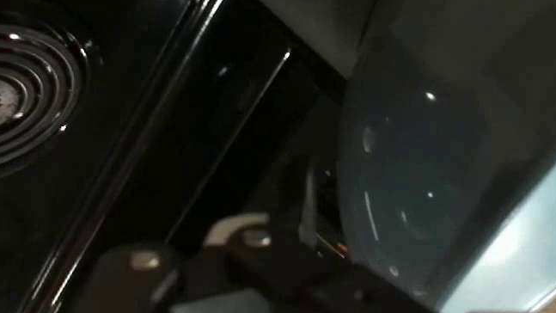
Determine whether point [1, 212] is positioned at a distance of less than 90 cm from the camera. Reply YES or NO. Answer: YES
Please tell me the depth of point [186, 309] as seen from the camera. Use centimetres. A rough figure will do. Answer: Around 11 cm
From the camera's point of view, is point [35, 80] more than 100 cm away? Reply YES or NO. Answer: NO
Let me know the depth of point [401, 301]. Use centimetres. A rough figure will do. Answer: Around 9 cm
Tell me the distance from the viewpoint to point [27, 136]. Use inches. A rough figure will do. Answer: Around 22 in
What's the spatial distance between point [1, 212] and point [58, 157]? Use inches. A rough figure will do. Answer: Around 3 in
